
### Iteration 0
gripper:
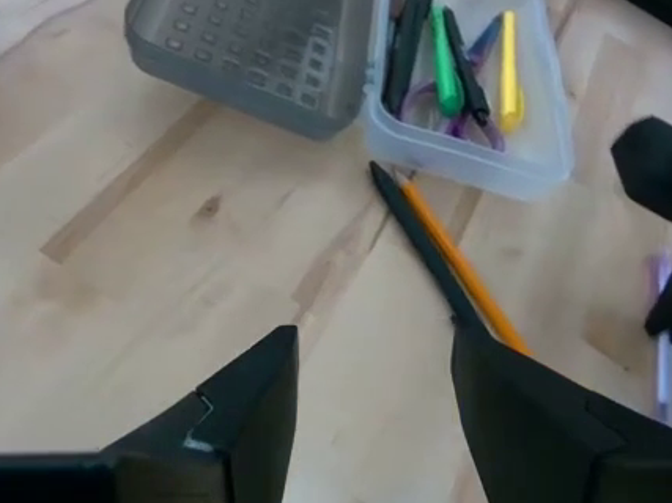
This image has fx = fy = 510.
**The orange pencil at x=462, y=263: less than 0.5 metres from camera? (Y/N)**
Y

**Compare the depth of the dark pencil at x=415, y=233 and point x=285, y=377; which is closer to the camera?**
point x=285, y=377

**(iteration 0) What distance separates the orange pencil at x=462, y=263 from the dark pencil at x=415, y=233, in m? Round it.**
0.03


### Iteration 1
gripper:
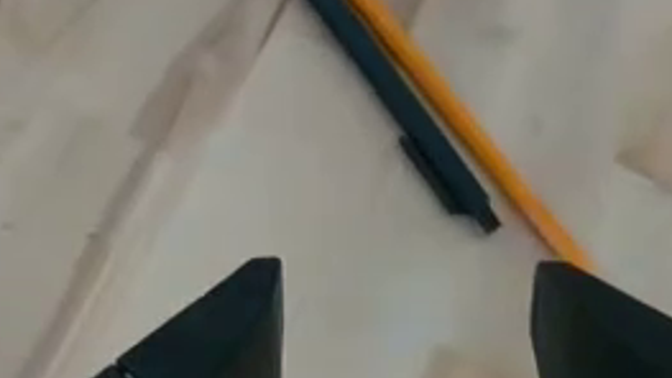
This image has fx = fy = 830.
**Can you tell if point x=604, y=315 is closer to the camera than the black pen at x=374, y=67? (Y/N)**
Y

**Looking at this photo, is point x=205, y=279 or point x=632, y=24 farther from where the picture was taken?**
point x=632, y=24

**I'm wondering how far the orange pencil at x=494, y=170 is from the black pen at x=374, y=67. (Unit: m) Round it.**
0.05

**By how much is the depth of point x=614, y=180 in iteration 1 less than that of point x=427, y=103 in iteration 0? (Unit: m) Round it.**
0.05

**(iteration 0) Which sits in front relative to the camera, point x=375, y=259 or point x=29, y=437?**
point x=29, y=437

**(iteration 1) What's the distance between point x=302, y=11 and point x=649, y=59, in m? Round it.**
0.15

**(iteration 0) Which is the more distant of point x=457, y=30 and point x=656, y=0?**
point x=656, y=0

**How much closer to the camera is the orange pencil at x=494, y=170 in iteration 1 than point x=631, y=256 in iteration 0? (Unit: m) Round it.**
0.07

